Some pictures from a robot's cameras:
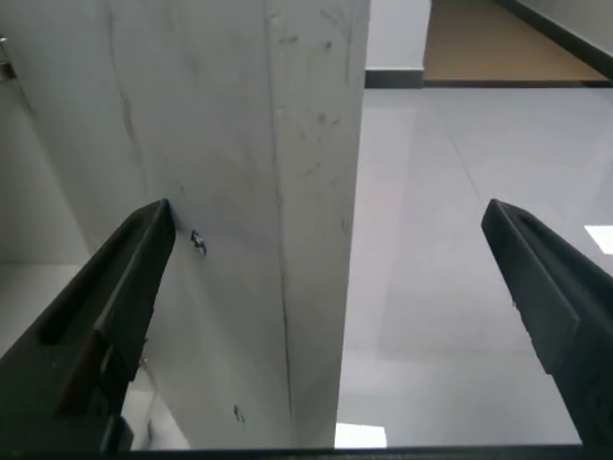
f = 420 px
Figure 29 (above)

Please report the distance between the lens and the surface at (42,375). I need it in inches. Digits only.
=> 2.6
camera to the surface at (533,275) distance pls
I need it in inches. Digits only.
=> 3.7
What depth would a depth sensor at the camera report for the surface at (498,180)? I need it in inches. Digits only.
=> 44.9
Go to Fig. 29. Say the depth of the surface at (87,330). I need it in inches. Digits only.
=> 3.0
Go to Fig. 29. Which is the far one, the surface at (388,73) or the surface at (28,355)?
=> surface at (388,73)
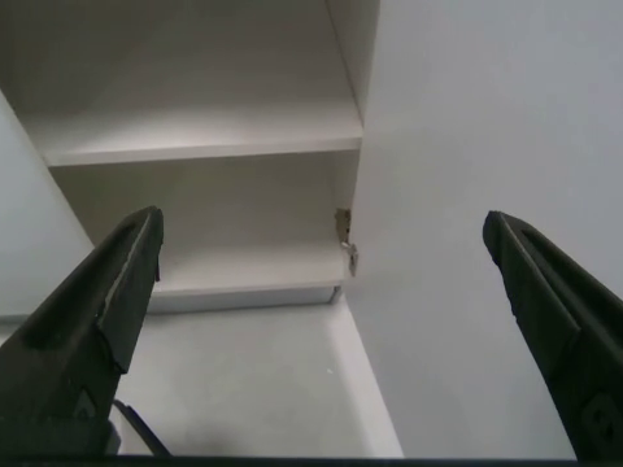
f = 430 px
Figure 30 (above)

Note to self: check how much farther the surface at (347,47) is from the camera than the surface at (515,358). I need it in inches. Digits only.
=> 10.3
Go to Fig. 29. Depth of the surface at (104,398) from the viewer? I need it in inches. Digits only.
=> 3.0
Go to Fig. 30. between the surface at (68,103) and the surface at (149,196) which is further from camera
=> surface at (149,196)
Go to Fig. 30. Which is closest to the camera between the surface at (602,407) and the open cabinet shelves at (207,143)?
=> surface at (602,407)
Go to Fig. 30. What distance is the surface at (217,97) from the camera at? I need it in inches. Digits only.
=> 21.4
